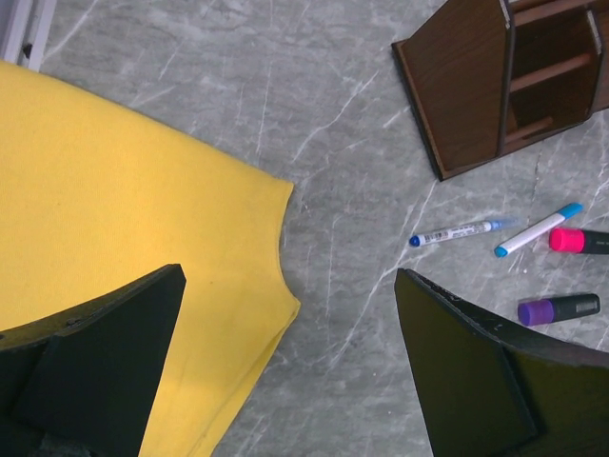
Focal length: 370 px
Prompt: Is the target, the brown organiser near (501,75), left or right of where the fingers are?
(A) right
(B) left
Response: (A)

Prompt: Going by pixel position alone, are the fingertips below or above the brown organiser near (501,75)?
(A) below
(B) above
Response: (A)

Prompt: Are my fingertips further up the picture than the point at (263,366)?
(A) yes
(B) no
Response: (A)

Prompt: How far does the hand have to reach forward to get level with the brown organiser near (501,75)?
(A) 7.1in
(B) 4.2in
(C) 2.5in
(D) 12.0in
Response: (A)

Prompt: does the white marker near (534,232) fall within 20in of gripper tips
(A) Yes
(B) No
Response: (A)

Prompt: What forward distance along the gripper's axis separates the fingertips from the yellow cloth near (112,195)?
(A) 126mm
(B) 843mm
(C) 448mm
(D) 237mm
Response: (A)

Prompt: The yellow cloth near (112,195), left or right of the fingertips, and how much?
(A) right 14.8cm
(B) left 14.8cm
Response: (B)

